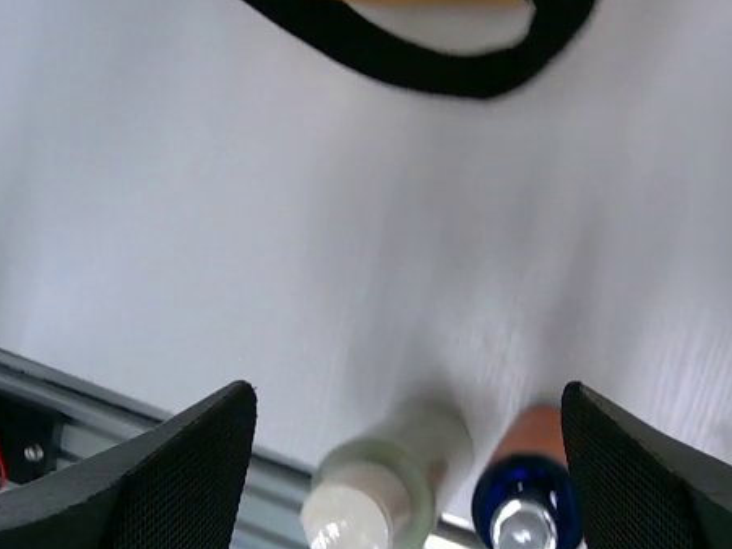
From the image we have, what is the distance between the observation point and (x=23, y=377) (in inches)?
21.92

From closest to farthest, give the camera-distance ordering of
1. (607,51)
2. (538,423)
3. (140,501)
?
(140,501) < (538,423) < (607,51)

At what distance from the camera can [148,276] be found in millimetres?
514

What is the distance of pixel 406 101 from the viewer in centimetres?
44.3

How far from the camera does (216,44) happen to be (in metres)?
0.49

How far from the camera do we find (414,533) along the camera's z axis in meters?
0.30

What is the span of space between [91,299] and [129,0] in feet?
0.78

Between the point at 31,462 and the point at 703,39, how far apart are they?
595 mm

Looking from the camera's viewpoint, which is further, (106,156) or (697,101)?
(106,156)

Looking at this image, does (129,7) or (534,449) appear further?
(129,7)

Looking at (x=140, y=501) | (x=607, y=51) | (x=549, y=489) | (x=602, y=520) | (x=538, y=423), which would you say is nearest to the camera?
(x=140, y=501)

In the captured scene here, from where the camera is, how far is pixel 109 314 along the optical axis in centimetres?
52.6

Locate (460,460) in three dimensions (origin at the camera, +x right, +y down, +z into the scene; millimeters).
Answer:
(59, 117, 386)

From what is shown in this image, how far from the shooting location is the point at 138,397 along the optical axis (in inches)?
20.40

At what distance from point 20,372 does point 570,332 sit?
0.46m

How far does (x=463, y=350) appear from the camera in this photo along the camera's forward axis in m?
0.43

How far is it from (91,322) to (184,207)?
128mm

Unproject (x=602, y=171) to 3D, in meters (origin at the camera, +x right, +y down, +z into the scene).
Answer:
(0.152, -0.066, 0.398)

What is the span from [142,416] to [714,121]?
0.47 metres

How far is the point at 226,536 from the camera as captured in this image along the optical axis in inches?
4.83

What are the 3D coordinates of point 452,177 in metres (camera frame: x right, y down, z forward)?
(0.059, -0.065, 0.432)

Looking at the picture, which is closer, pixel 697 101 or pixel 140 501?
pixel 140 501

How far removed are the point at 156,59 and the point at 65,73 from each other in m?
0.09
